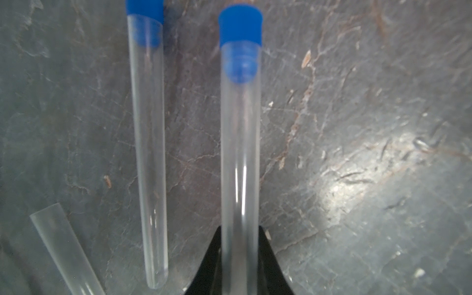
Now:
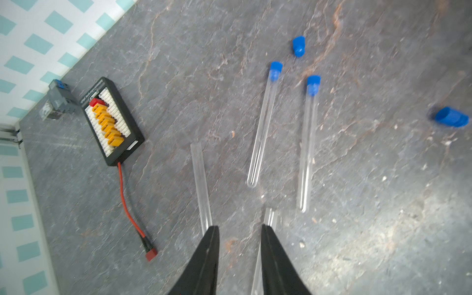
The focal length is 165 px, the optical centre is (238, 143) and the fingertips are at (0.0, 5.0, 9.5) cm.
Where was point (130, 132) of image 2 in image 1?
out of view
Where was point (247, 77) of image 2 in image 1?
[98, 43]
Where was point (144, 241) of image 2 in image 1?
out of view
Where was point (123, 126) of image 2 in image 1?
out of view
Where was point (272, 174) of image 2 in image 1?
[194, 255]
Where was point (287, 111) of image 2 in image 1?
[202, 128]
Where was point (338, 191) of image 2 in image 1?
[318, 291]
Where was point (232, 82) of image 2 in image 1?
[69, 60]
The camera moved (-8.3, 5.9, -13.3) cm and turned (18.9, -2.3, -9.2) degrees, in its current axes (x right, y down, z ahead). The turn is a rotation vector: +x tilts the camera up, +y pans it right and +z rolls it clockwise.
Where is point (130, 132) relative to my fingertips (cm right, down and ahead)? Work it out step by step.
Match in image 1: out of view, so can't triangulate
Depth ≈ 26.4 cm
Right of the camera ≈ -17.4 cm
Down from the camera ≈ -1.5 cm
From the fingertips = (right, down, depth) - fingertips = (-17.4, -1.5, 26.4) - (0.0, 5.0, 9.5) = (-17.4, -6.5, 16.9) cm
Between the fingers? no
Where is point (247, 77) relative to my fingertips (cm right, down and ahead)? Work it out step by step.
Match in image 1: (98, 43)
Lens distortion: small
Without the rotation = (98, 43) rotated by (-18.9, 2.3, 9.2) degrees = (138, 92)
Shift in x = 138 - 247 = -109 px
Pixels from centre = 138 - 238 = -100 px
Depth = (focal length · move right - pixels from centre · move ahead) / shift = (165 · (-8.3) - (-100) · (-13.3)) / (-109) = (-1369.5 - 1330) / (-109) = -2699.5 / (-109) = 24.8 cm
Right of the camera ≈ 1.4 cm
Down from the camera ≈ -9.2 cm
From the fingertips = (right, down, depth) - fingertips = (1.4, -9.2, 24.8) - (0.0, 5.0, 9.5) = (1.4, -14.2, 15.3) cm
Between the fingers? no
